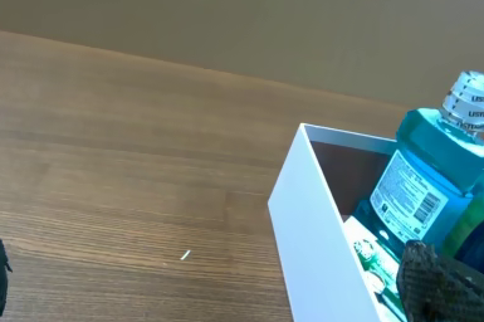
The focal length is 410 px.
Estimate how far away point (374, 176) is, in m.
0.372
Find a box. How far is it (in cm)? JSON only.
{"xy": [336, 160], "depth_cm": 36.1}
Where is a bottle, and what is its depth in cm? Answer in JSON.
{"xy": [443, 170], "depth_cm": 28.9}
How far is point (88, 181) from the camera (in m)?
0.362
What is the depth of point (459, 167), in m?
0.279
